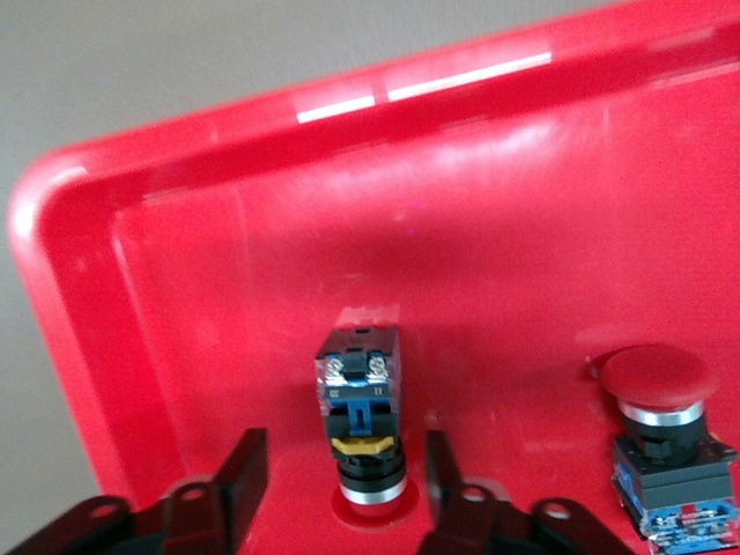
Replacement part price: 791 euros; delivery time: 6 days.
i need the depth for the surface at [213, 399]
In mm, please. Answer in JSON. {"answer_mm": 213}
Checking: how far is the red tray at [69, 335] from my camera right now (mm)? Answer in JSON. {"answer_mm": 180}
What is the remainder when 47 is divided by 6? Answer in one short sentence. The remainder is 5.
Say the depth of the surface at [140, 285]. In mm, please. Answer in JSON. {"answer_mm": 203}
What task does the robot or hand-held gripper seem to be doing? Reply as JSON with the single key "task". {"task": "picking up push-button switches"}
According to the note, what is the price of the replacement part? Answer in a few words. 791 euros
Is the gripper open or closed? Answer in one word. Open
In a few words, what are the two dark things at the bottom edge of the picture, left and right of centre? The gripper's black fingers
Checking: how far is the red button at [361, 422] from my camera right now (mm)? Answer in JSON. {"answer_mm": 174}
